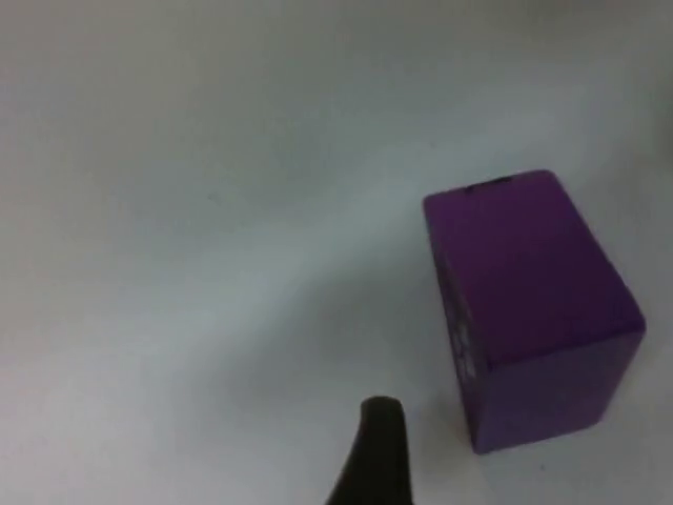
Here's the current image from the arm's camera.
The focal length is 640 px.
Input: For this image, determine the depth of pixel (211,166). Report lengths in m. Format: JSON
Output: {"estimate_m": 0.139}
Input: At which pixel can you see the block, and how far away, in m? Format: JSON
Output: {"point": [526, 305], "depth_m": 0.121}
Input: Please tell me the depth of pixel (32,472) as seen from the camera. Report lengths in m. Format: JSON
Output: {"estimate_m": 0.142}
